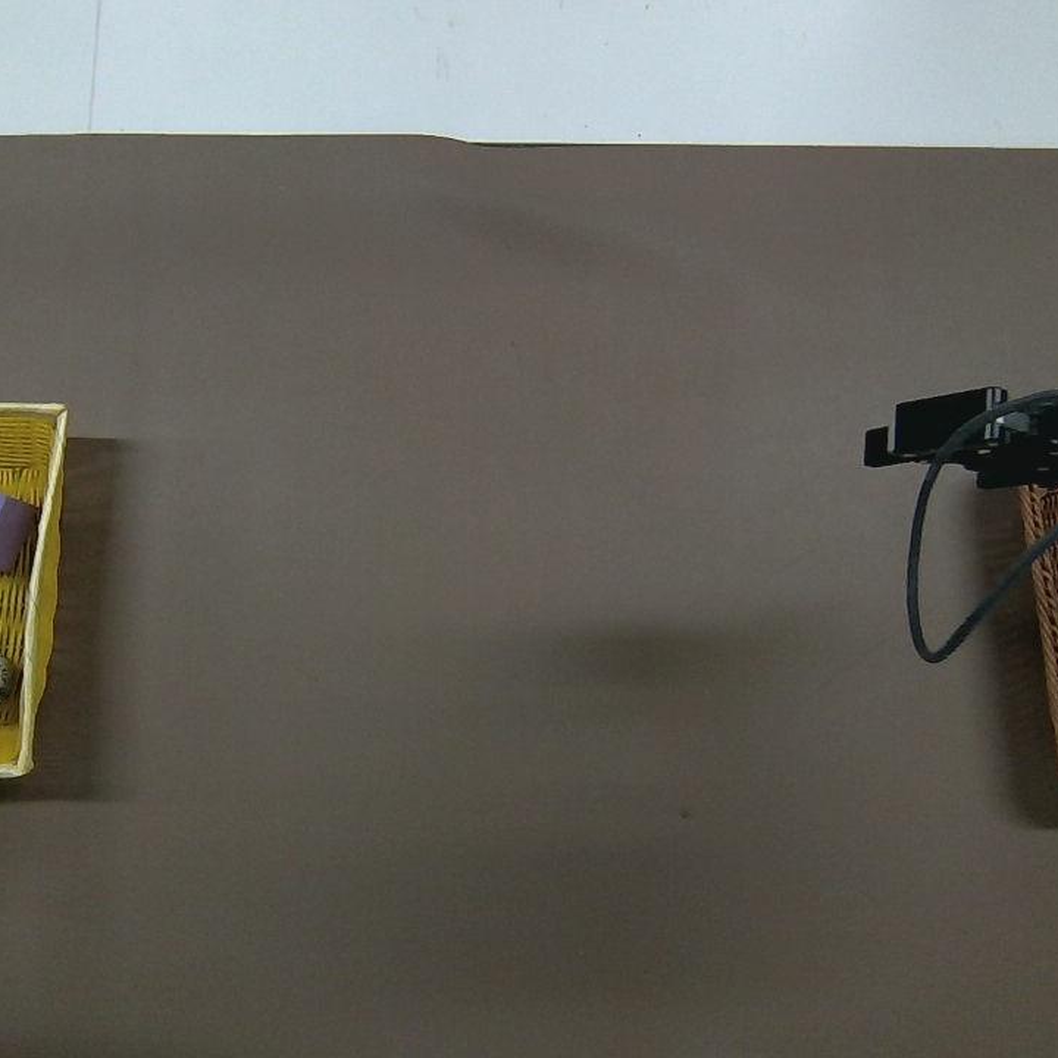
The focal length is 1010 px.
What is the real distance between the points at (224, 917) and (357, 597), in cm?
28.4
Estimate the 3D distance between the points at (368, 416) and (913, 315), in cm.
49.9
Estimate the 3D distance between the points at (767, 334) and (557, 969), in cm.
57.7
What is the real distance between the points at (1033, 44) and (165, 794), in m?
1.050
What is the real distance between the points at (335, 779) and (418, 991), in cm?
18.4
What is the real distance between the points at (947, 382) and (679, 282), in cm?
25.4
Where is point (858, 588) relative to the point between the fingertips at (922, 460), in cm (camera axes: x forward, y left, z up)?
27.1, -5.4, -9.3
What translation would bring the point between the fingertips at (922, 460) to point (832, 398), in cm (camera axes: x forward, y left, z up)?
28.9, -3.7, 7.5
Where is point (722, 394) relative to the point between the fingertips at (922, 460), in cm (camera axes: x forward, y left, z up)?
28.9, 6.1, 7.9
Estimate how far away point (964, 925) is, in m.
0.842
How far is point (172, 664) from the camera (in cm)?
85.8
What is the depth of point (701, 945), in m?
0.836
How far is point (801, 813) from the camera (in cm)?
85.2
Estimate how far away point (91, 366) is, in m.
0.894
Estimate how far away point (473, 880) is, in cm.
84.3
